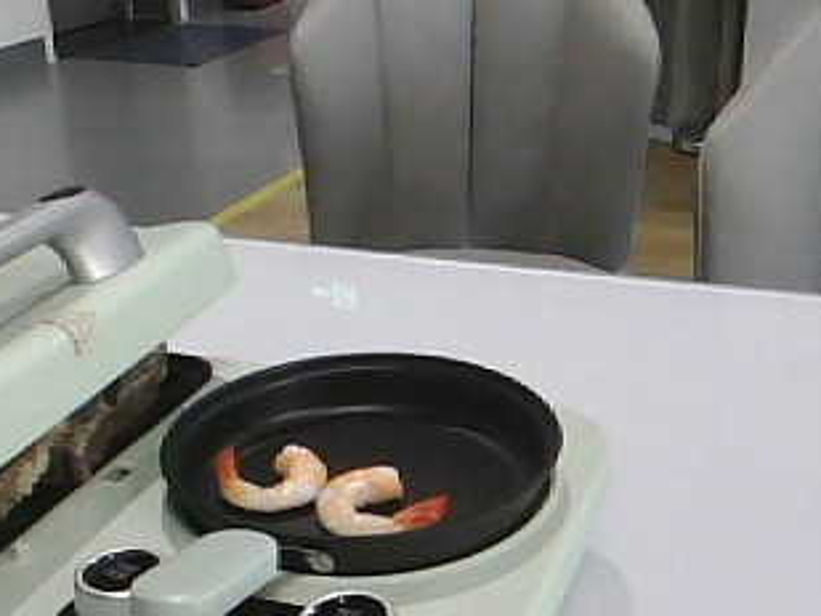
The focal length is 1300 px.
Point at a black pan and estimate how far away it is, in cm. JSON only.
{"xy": [471, 434], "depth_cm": 58.8}
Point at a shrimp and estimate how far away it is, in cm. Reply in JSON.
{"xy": [301, 471], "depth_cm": 54.0}
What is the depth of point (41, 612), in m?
0.47
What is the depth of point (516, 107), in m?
1.79
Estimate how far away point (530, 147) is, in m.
1.81
